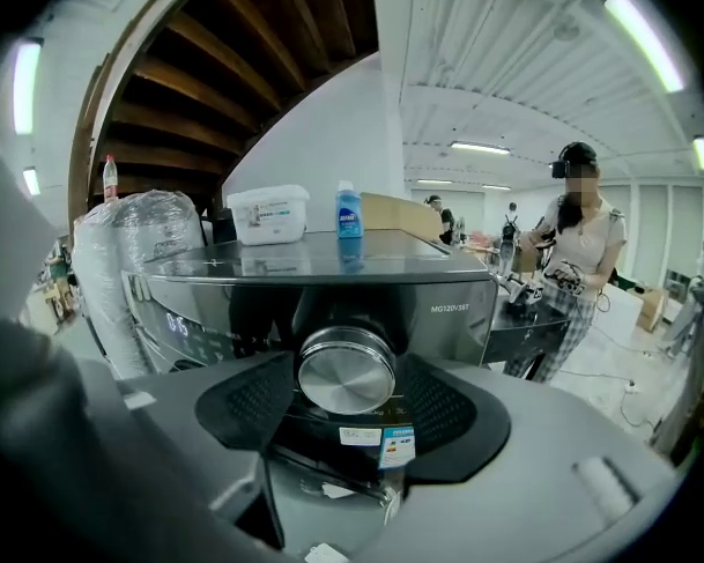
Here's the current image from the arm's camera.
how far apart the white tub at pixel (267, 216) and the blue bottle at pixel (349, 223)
6.2 inches
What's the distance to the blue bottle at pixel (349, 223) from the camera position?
12.8 inches
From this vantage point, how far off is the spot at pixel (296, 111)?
44.5 inches
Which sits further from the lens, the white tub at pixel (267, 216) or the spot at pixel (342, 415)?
the white tub at pixel (267, 216)
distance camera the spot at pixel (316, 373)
4.3 inches
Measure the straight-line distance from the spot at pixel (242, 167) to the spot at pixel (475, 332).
81.9 inches
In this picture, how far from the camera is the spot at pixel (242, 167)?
53.3 inches
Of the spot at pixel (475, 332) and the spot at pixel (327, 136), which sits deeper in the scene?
the spot at pixel (327, 136)
